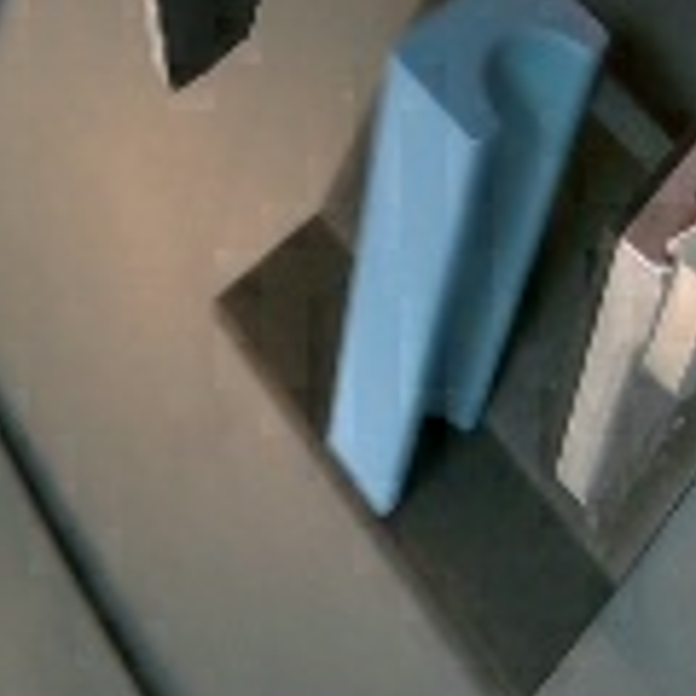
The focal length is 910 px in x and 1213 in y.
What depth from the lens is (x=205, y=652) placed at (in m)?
0.318

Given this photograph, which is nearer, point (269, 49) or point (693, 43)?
point (693, 43)

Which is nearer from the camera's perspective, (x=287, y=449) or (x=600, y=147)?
(x=600, y=147)

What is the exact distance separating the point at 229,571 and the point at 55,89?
6.01 inches

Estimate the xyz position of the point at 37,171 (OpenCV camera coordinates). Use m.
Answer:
(-0.120, -0.051, 0.351)

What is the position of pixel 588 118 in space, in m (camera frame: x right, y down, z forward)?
(0.061, -0.043, 0.231)

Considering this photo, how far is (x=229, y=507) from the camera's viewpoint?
1.013 ft

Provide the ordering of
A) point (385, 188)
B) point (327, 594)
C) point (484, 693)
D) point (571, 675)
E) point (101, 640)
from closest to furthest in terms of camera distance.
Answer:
point (385, 188), point (484, 693), point (571, 675), point (327, 594), point (101, 640)

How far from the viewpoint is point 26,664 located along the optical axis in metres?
0.327

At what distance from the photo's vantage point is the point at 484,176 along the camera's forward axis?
161 mm

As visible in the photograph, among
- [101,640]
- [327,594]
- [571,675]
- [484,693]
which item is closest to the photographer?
[484,693]

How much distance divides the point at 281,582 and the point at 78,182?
138mm

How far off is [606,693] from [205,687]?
14.4 cm

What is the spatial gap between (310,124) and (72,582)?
0.527 ft

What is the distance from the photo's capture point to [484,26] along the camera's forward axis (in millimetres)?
167

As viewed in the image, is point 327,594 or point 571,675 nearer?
point 571,675

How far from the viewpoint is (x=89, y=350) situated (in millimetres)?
341

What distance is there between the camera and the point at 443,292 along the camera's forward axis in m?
0.179

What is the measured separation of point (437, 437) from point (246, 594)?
9.5 cm

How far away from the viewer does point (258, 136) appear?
0.294 m

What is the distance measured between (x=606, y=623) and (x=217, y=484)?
13.5 centimetres

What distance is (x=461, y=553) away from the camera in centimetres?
23.4

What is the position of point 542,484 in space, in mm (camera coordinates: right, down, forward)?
(52, 27, 242)
